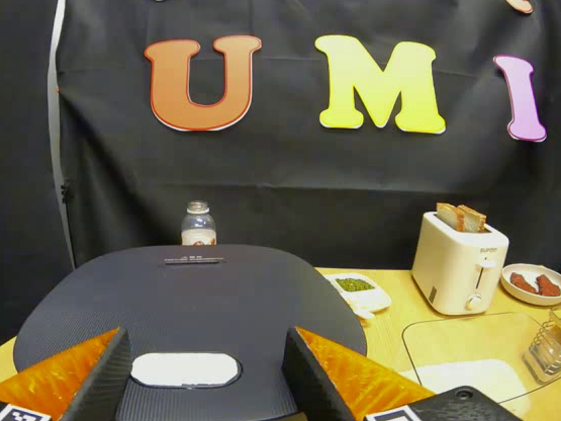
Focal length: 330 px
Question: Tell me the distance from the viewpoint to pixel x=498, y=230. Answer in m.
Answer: approximately 0.805 m

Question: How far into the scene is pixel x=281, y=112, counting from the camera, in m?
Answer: approximately 0.757 m

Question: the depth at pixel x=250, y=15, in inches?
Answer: approximately 28.0 in

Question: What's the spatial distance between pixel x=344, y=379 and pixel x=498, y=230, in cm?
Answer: approximately 94.2 cm

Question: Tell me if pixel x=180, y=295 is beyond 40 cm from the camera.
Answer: no

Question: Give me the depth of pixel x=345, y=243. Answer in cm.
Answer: approximately 81.4 cm

